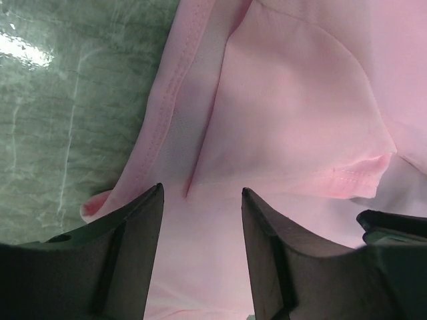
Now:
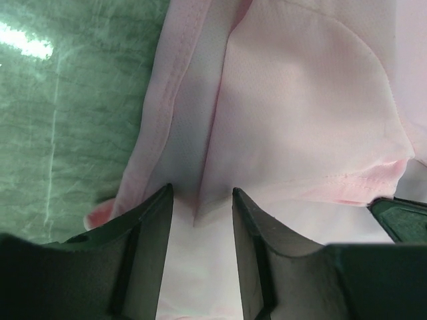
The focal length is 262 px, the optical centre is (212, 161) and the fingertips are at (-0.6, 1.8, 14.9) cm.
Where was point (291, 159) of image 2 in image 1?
[284, 153]
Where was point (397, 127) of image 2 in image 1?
[379, 124]
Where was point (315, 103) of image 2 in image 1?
[306, 101]
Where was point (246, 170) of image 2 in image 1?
[239, 163]
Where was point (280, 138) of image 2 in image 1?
[272, 134]
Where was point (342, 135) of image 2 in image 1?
[330, 132]
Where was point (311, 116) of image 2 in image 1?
[301, 113]
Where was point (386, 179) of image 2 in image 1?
[371, 172]
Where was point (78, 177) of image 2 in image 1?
[91, 167]
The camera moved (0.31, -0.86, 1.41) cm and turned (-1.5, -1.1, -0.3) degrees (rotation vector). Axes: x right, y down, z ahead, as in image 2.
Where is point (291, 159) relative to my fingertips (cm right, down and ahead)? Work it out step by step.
Match in image 1: (284, 153)
Lens distortion: small
Corrected for the turn = (284, 153) rotated by (1.5, 1.1, 0.3) degrees = (290, 146)
Shift in y = 146 - 159 = -13 px
Pixels from centre = 146 - 161 = -15 px
Depth = (focal length * move down - pixels from centre * move ahead) / shift = (262 * (-0.86) - (-15) * 1.41) / (-13) = (-225.32 - (-21.15)) / (-13) = -204.17 / (-13) = 15.7 cm
Right of the camera = (x - centre x) * depth / focal length = (291 - 212) * 15.7 / 262 = 4.7 cm
Down from the camera = (y - centre y) * depth / focal length = (159 - 161) * 15.7 / 262 = -0.1 cm
Offset = (right, down, depth) - fingertips = (4.7, -0.1, 15.7) - (-0.6, 1.8, 14.9) = (5.3, -1.9, 0.8) cm
Between the fingers? no
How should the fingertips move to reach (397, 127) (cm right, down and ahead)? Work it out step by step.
Match in image 1: (379, 124)
Lens distortion: small
Corrected for the turn = (379, 124) rotated by (1.5, 1.1, 0.3) degrees = (387, 117)
Shift in x = 387 - 397 = -10 px
Pixels from centre = 387 - 212 = 175 px
Depth = (focal length * move right - pixels from centre * move ahead) / shift = (262 * 0.31 - 175 * 1.41) / (-10) = (81.22 - 246.75) / (-10) = -165.53 / (-10) = 16.6 cm
Right of the camera: about 11.9 cm
Down from the camera: about -2.2 cm
Offset = (right, down, depth) - fingertips = (11.9, -2.2, 16.6) - (-0.6, 1.8, 14.9) = (12.5, -4.0, 1.7) cm
Between the fingers? no
